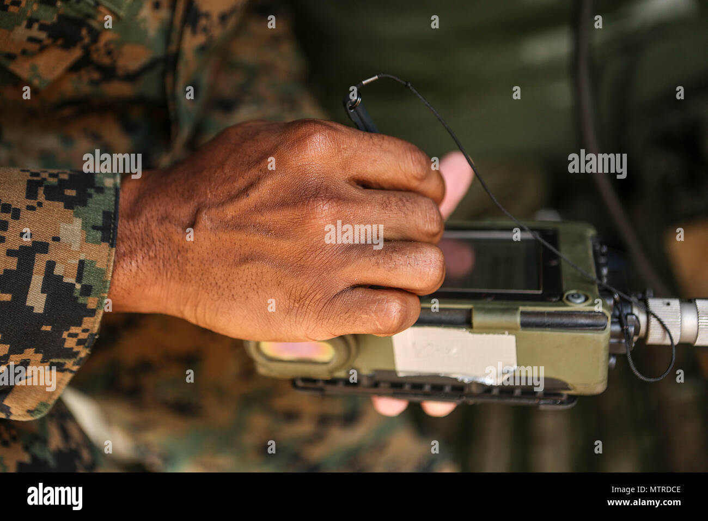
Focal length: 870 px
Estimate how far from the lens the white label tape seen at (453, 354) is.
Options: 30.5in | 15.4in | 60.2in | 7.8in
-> 15.4in
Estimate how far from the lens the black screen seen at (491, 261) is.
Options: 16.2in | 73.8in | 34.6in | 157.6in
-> 16.2in
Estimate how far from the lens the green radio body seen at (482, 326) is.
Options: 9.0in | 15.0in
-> 15.0in
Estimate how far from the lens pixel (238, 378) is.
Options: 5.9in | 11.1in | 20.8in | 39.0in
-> 20.8in
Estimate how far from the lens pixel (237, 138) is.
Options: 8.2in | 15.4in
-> 15.4in
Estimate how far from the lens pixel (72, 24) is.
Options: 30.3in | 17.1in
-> 17.1in
